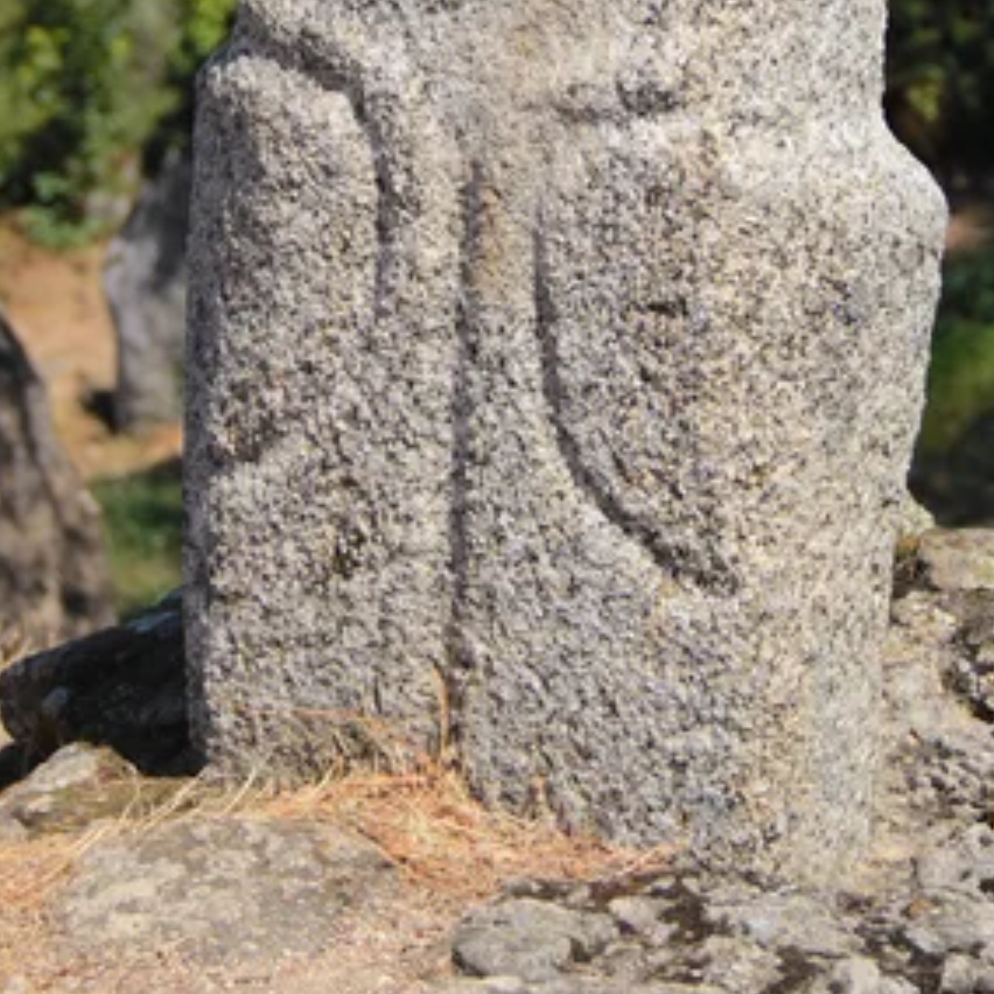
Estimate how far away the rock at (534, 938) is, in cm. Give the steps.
Edge pixels: (454, 935), (616, 942)
Real size ≈ 23.8 cm
Apparent size = √((616 - 454)² + (942 - 935)²) = 162 px
Focal length ≈ 3080 px
Distance = focal length × real size / apparent size = 3080 × 23.8 / 162 = 452.5 cm
